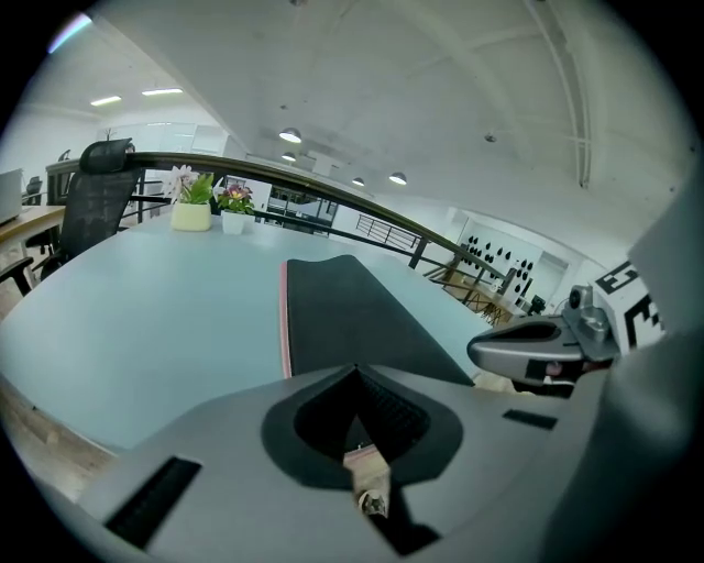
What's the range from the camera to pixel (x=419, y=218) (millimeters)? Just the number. 4993
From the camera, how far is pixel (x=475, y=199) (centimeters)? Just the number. 304.9
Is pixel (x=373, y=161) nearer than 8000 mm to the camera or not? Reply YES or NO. YES.
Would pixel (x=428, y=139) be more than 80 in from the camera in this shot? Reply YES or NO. YES.
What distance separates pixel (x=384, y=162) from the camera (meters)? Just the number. 4.830
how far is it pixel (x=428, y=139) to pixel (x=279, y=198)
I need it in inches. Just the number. 224.9
